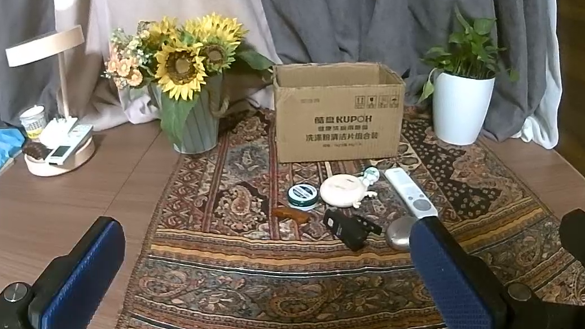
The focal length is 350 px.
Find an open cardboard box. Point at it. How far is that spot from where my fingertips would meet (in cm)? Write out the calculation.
Where the fingertips would meet: pixel (266, 209), depth: about 13.1 cm
Open cardboard box: pixel (337, 113), depth: about 58.9 cm
Forward = object depth - fingertip depth = 58.9 - 13.1 = 45.8 cm
Right of the fingertips: about 12.3 cm
Down from the fingertips: about -4.6 cm
Straight-line distance = sqrt(forward^2 + right^2 + down^2) = sqrt(45.8^2 + 12.3^2 + (-4.6)^2) = 47.6 cm
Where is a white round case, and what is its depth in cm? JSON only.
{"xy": [342, 190], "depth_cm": 50.0}
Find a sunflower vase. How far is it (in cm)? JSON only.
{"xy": [189, 99], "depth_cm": 55.8}
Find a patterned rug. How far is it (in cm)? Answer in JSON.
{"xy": [305, 279], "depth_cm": 38.9}
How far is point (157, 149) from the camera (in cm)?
71.7
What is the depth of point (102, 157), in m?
0.69
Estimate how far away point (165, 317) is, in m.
0.34
